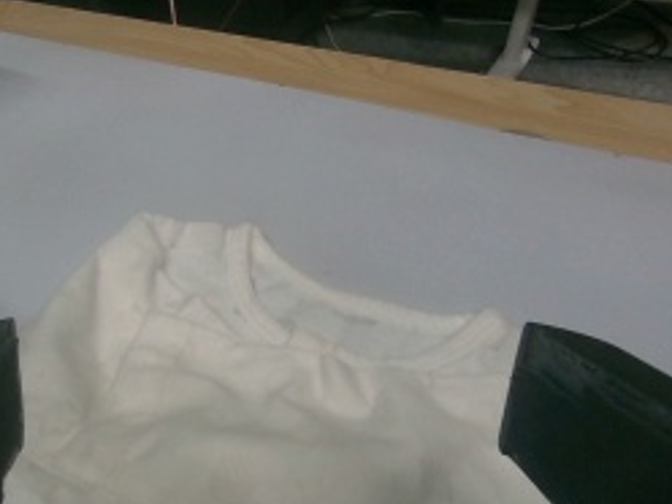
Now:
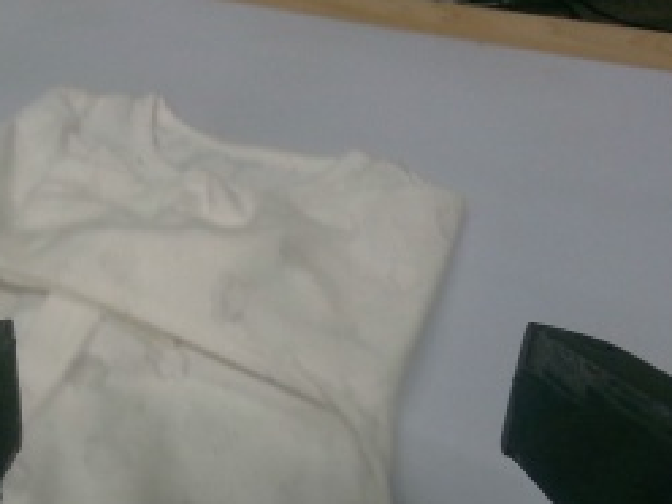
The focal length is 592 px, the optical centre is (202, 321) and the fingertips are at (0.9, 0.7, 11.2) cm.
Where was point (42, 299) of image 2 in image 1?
out of view
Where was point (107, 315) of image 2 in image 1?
out of view
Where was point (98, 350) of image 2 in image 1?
out of view
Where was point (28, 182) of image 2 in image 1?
[115, 340]
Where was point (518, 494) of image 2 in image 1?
out of view
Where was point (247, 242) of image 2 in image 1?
[372, 442]
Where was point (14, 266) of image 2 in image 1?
[111, 484]
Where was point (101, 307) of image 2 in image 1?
out of view
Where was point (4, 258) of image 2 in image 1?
[98, 470]
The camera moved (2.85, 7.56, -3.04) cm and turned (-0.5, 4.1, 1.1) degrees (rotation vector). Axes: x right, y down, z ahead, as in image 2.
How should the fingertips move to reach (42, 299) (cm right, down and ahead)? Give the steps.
In image 1: out of view, so can't triangulate
Estimated depth ≈ 22.5 cm
Right of the camera = (x - centre x) × depth / focal length = (42 - 202) × 22.5 / 592 = -6.1 cm
Down from the camera = (y - centre y) × depth / focal length = (299 - 321) × 22.5 / 592 = -0.8 cm
Offset = (right, down, depth) - fingertips = (-6.1, -0.8, 22.5) - (0.9, 0.7, 11.2) = (-7.0, -1.5, 11.3) cm
Between the fingers? no
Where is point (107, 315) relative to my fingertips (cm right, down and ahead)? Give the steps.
In image 1: out of view, so can't triangulate
Estimated depth ≈ 21.7 cm
Right of the camera = (x - centre x) × depth / focal length = (107 - 202) × 21.7 / 592 = -3.5 cm
Down from the camera = (y - centre y) × depth / focal length = (315 - 321) × 21.7 / 592 = -0.2 cm
Offset = (right, down, depth) - fingertips = (-3.5, -0.2, 21.7) - (0.9, 0.7, 11.2) = (-4.4, -0.9, 10.5) cm
Between the fingers? no
